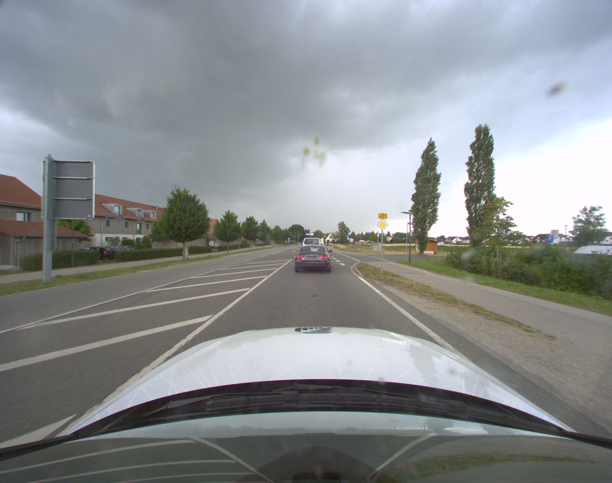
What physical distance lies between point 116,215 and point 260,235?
2534 centimetres

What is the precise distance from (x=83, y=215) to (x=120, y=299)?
321 inches

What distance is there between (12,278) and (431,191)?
37.3m

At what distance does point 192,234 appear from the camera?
2286 cm

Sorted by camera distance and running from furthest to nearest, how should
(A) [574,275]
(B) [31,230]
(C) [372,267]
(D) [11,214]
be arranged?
1. (D) [11,214]
2. (B) [31,230]
3. (C) [372,267]
4. (A) [574,275]

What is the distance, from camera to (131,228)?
43757 mm

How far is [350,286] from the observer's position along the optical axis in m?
7.65

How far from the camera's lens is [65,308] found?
214 inches

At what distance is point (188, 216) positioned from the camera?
2276 centimetres

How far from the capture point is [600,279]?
8.59 meters

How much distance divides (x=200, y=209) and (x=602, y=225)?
49.0 m

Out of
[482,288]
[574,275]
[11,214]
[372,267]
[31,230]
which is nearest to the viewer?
[482,288]

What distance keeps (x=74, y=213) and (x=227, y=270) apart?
7716 millimetres

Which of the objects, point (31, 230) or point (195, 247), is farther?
point (195, 247)

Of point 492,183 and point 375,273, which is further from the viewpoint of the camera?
point 492,183

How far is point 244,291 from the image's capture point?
23.2 ft

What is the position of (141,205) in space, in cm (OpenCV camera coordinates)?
(-3878, -790, 5250)

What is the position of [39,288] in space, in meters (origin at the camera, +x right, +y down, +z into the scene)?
(-9.81, 1.73, 8.29)

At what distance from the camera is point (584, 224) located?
29.7 metres

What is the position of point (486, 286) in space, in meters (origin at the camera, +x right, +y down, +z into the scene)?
(6.94, 1.80, 9.02)

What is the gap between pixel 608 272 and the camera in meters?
8.36

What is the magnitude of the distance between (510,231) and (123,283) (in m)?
21.3

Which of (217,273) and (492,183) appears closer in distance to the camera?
(217,273)
